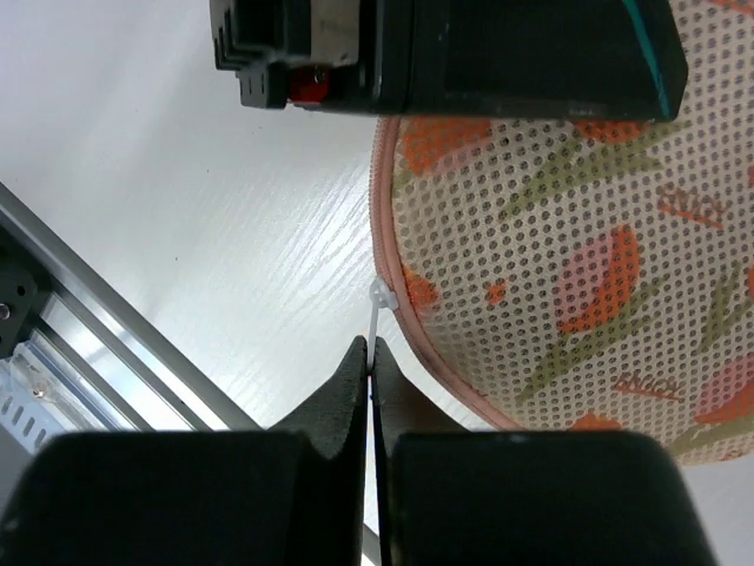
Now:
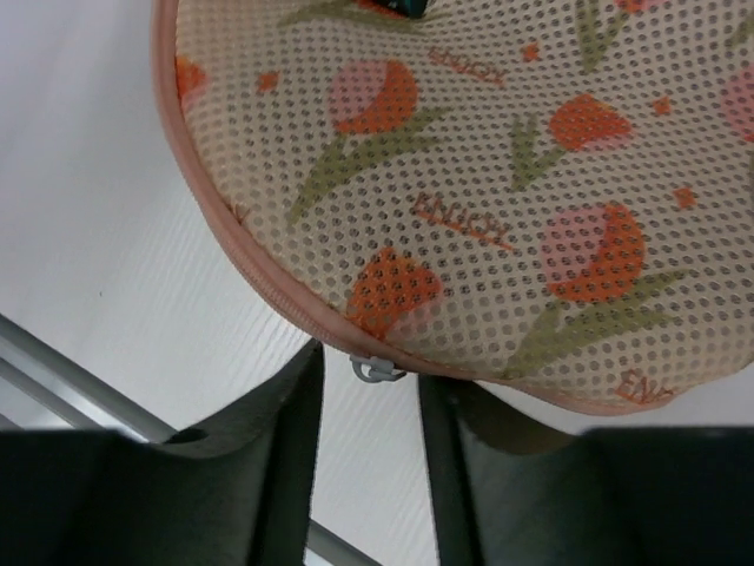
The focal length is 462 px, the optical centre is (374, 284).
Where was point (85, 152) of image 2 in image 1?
[174, 104]
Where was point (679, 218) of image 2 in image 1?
out of view
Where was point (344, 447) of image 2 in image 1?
hidden
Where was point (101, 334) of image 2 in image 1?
[176, 299]
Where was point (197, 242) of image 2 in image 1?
[283, 225]
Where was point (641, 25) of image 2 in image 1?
out of view
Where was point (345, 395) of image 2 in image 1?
hidden
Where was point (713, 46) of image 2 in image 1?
out of view
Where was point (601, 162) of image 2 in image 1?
out of view
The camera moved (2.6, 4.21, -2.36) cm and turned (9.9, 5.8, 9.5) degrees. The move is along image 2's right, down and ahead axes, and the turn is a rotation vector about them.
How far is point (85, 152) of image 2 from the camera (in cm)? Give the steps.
Same point in image 1: (174, 104)
Lens distortion: small
With the camera's turn undone = (174, 104) rotated by (-9.9, -5.8, -9.5) degrees = (105, 223)
Parallax in y = 223 − 152 = 71 px
Pixels from centre = 223 − 284 = -61 px
Depth = (focal length × move down − pixels from centre × move ahead) / parallax = (462 × 4.21 − (-61) × (-2.36)) / 71 = (1945.02 − 143.96) / 71 = 1801.06 / 71 = 25.4 cm
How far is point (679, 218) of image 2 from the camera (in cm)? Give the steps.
Same point in image 1: out of view, so can't triangulate
Depth by eye ≈ 11.9 cm
